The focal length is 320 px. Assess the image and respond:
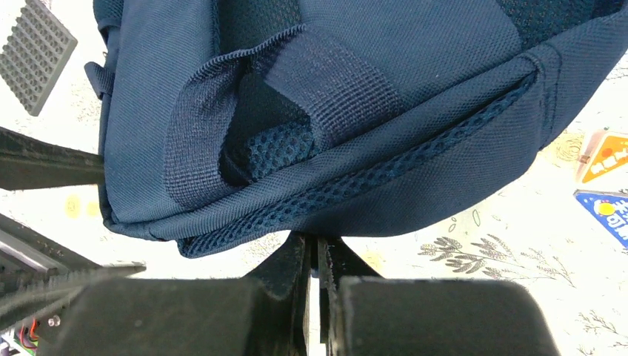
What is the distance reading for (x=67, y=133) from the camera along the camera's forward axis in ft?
1.419

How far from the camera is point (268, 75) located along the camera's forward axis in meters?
0.112

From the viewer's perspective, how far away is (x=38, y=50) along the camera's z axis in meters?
0.453

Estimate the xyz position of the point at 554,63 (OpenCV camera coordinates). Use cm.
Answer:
(6.9, -3.4, 9.2)

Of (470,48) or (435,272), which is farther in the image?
(435,272)

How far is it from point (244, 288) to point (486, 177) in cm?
9.5

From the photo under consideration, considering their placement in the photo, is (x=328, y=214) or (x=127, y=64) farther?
(x=127, y=64)

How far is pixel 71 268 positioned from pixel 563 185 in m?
0.553

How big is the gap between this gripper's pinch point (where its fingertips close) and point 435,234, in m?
0.147

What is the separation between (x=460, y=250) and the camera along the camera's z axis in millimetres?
251

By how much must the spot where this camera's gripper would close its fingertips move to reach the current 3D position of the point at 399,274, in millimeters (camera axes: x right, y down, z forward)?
(70, 59, 117)

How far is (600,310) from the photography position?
21.7 centimetres

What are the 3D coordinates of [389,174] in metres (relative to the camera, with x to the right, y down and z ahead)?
(0.022, -0.002, 0.097)

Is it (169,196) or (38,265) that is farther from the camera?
(38,265)

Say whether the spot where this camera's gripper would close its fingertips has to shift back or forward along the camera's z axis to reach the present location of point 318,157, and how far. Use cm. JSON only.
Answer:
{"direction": "back", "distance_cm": 4.6}

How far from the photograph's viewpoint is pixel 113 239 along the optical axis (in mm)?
390

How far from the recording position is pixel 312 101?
10.4 cm

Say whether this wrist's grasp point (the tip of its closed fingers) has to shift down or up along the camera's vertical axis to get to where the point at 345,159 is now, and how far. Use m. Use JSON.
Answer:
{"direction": "up", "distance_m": 0.025}

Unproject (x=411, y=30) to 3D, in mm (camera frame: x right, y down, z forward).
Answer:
(32, -51, 107)

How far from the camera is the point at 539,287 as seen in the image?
23.1 centimetres

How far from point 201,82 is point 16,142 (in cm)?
8.5

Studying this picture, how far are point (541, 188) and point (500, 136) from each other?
0.584ft

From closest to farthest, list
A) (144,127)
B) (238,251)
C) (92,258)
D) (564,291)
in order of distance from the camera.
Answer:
(144,127), (564,291), (238,251), (92,258)

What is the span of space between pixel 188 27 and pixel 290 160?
7.9 cm

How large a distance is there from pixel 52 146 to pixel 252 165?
97 millimetres

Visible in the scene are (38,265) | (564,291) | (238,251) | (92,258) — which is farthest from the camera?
(38,265)

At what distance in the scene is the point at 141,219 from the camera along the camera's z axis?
5.24 inches
